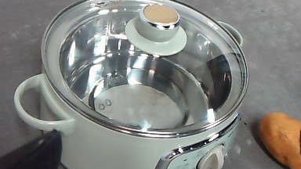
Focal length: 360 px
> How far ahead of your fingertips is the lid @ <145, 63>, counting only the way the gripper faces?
Roughly 382mm.
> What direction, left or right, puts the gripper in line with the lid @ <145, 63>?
That's left.
